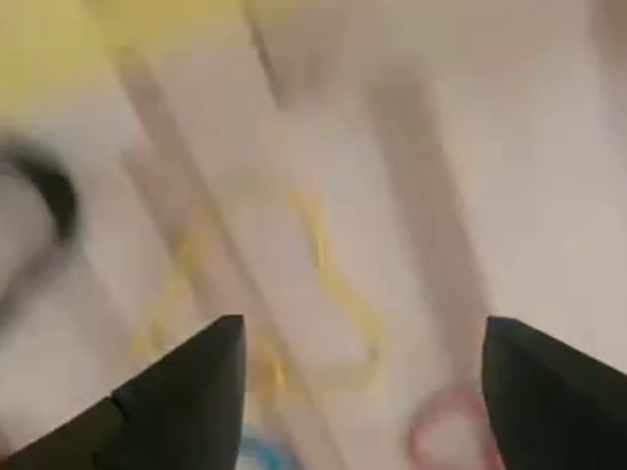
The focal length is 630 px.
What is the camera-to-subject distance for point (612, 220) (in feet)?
0.61

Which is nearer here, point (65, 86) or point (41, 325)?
point (65, 86)

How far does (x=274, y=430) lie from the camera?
253 millimetres

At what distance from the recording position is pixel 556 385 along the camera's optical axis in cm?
8.0

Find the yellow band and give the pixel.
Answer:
(278,315)

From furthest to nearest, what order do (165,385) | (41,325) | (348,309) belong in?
(41,325)
(348,309)
(165,385)

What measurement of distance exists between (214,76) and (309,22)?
0.106 feet

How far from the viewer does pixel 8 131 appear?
0.671 feet

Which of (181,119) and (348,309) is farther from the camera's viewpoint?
(348,309)

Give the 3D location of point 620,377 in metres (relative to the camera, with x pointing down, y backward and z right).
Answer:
(0.019, -0.081, 0.040)

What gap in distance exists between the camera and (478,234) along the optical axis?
195 mm

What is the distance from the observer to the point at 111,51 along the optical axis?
7.30 inches

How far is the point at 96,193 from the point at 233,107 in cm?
5.9

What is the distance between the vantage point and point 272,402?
24.6cm

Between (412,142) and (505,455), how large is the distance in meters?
0.11

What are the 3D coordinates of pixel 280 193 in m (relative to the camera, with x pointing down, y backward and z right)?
(-0.013, -0.200, -0.010)

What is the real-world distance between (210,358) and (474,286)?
135 mm

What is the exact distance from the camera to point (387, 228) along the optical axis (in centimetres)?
19.9
